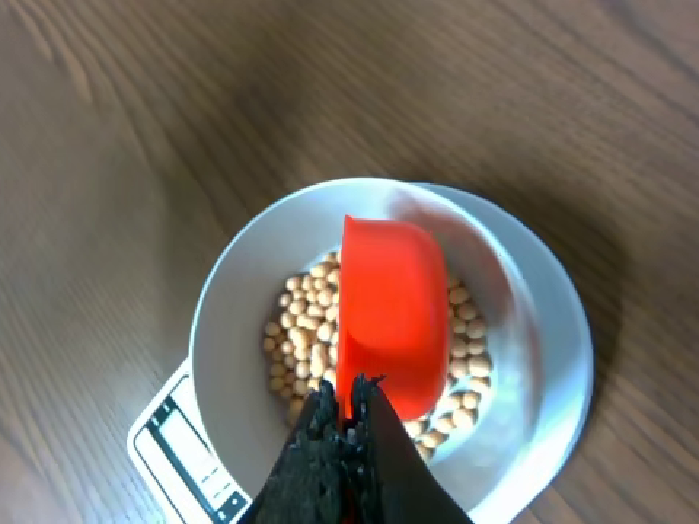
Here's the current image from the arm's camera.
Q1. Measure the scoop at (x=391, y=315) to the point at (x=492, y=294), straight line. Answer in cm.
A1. Approx. 6.2 cm.

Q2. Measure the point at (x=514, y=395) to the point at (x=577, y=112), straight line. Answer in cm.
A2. Approx. 14.9 cm.

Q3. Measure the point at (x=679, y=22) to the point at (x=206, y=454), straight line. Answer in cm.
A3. Approx. 30.9 cm.

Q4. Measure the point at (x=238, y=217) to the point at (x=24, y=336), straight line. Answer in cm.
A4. Approx. 17.0 cm.

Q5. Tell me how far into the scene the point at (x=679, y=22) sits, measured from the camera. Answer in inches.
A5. Approx. 8.9 in.

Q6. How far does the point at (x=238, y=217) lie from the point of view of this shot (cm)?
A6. Approx. 27.4 cm.

